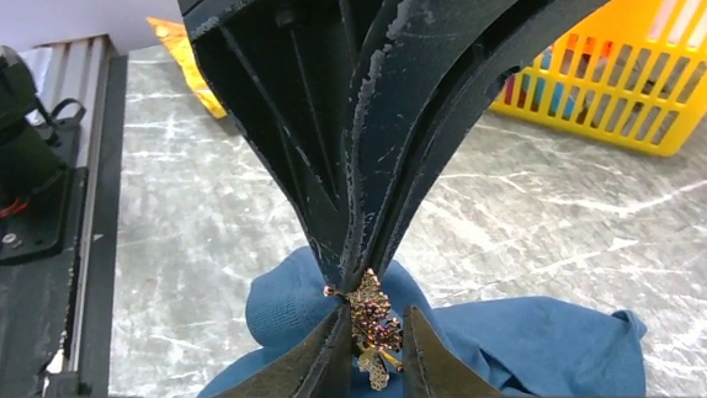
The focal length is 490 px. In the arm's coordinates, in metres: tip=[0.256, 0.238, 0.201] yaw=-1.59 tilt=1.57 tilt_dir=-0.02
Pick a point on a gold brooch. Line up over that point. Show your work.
Gold brooch: pixel (377, 333)
Going straight down, the gripper lands at: (376, 317)
Offset right in the picture ≈ 0.000 m
Offset up in the picture ≈ -0.006 m
Picture right, in the arm's axes = (cos(yaw), sin(yaw)) = (cos(-1.59), sin(-1.59)) = (-0.019, -1.000)
Picture up, in the arm's axes = (-sin(yaw), cos(yaw)) = (1.000, -0.019)
Move = offset right × picture right + offset up × picture up = 0.000 × (-0.019, -1.000) + (-0.006) × (1.000, -0.019) = (-0.006, 0.000) m
Goal = tip + move = (0.256, 0.238) + (-0.006, 0.000) = (0.250, 0.238) m
Length of the move = √((-0.006)² + 0.000²) = 0.006 m
Lined up already (within 0.02 m)? 0.006 < 0.02, so yes
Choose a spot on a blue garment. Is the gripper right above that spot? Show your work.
Blue garment: pixel (563, 349)
Going straight down, the gripper lands at: (376, 317)
Offset right in the picture ≈ 0.116 m
Offset up in the picture ≈ 0.085 m, after correcting for the viewing angle (in raw pixels, the point is below the landing spot)
Picture right, in the arm's axes = (cos(yaw), sin(yaw)) = (cos(-1.59), sin(-1.59)) = (-0.019, -1.000)
Picture up, in the arm's axes = (-sin(yaw), cos(yaw)) = (1.000, -0.019)
Move = offset right × picture right + offset up × picture up = 0.116 × (-0.019, -1.000) + 0.085 × (1.000, -0.019) = (0.083, -0.118) m
Goal = tip + move = (0.256, 0.238) + (0.083, -0.118) = (0.339, 0.120) m
Length of the move = √(0.083² + (-0.118)²) = 0.144 m
Lined up (within 0.02 m)? 0.144 ≥ 0.02, so no
